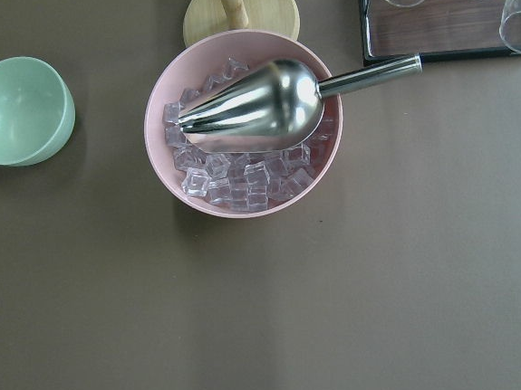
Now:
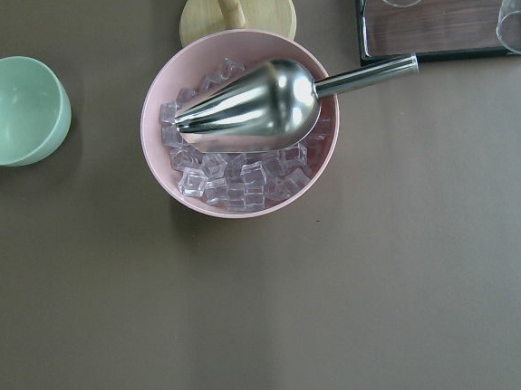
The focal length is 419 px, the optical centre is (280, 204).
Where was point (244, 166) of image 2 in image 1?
[247, 167]
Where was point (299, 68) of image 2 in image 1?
[303, 68]
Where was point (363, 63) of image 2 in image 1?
[367, 63]
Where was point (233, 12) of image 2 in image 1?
[236, 12]
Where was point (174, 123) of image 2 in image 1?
[178, 123]
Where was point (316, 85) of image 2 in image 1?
[320, 85]
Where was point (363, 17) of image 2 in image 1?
[367, 17]
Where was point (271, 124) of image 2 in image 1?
[274, 124]
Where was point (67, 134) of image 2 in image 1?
[71, 134]
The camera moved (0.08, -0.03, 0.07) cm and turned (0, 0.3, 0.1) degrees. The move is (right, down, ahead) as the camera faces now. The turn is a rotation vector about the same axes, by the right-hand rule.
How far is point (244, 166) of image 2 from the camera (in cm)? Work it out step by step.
In image 1: (247, 167)
Lens distortion: small
With the camera's turn undone = (247, 167) rotated by (0, -0.3, -0.1) degrees = (245, 167)
Disparity in x = 245 - 244 = 1 px, too small to triangulate
Depth by eye ≈ 44.1 cm
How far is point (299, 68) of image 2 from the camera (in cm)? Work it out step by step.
In image 1: (303, 68)
Lens distortion: small
With the camera's turn undone = (303, 68) rotated by (0, -0.3, -0.1) degrees = (301, 68)
Disparity in x = 301 - 299 = 2 px, too small to triangulate
Depth by eye ≈ 39.5 cm
